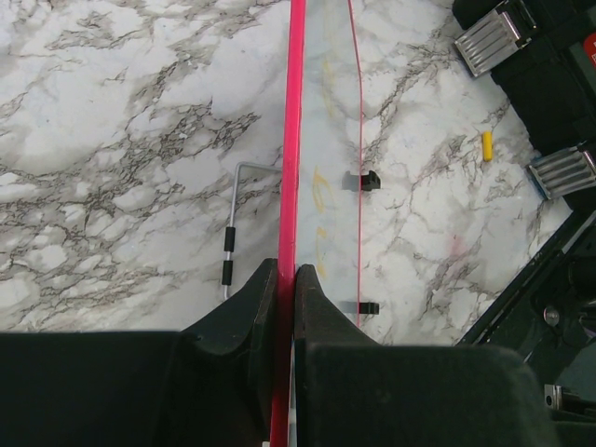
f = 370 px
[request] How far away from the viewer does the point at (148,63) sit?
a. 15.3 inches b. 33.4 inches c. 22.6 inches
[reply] a. 15.3 inches
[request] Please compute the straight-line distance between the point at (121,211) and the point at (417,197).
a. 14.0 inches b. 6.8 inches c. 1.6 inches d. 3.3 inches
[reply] a. 14.0 inches
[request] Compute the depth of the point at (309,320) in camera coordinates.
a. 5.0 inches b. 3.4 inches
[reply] b. 3.4 inches
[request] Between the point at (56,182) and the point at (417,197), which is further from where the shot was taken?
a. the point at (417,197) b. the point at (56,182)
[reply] a. the point at (417,197)
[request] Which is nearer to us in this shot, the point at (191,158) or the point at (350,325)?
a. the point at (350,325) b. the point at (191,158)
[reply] a. the point at (350,325)
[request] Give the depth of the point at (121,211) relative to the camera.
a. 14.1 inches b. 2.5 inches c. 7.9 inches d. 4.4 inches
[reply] a. 14.1 inches
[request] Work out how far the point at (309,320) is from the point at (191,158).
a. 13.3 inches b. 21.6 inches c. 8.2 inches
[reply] a. 13.3 inches
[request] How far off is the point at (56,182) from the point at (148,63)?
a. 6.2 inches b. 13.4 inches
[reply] a. 6.2 inches
